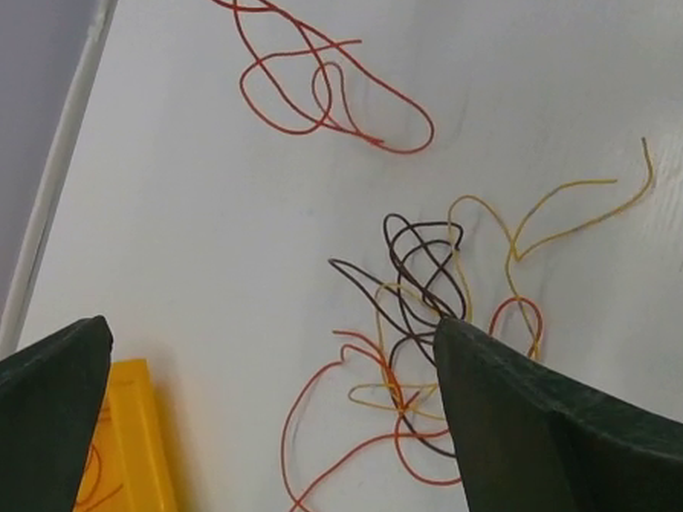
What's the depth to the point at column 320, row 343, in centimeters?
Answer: 35.8
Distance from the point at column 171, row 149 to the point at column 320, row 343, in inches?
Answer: 8.2
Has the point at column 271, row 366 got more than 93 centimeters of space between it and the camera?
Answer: No.
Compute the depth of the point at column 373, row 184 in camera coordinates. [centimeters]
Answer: 35.8
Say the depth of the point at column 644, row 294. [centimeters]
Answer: 27.5
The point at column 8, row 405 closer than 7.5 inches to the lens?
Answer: Yes.
